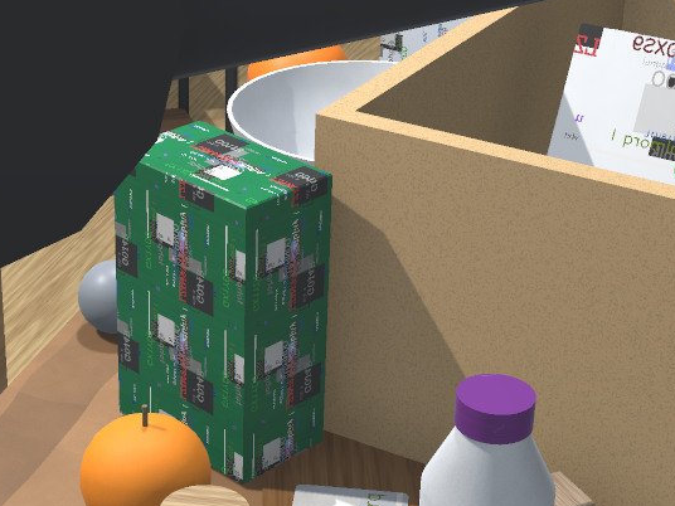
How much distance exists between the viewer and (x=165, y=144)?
2.635ft

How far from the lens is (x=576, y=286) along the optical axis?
2.457ft

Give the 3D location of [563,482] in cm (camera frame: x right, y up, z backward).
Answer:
(10.3, -10.5, -77.0)

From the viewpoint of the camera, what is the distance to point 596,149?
92.6cm

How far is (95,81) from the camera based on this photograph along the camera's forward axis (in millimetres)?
295

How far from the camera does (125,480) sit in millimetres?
735

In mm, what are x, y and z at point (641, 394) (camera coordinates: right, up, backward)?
(135, -63, -753)

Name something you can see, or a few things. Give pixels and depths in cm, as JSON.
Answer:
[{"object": "box", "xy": [224, 295], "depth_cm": 77.0}]

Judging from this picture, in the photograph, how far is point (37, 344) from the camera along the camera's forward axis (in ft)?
7.52

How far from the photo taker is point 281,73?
1139 mm

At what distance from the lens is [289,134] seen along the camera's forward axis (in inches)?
44.77
